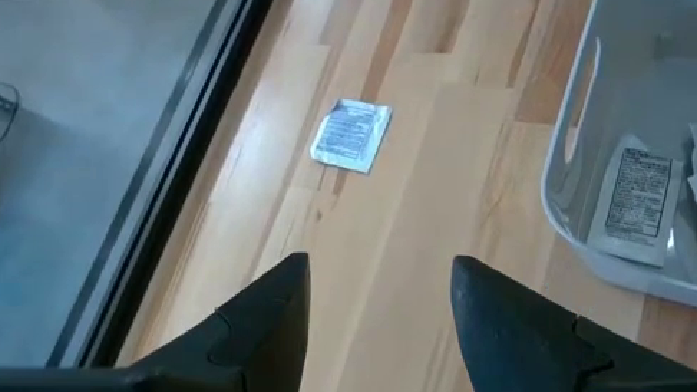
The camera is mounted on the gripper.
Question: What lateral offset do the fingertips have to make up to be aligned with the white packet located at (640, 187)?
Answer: Right 5.2 in.

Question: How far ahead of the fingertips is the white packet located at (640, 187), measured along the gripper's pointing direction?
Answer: 4.6 in.

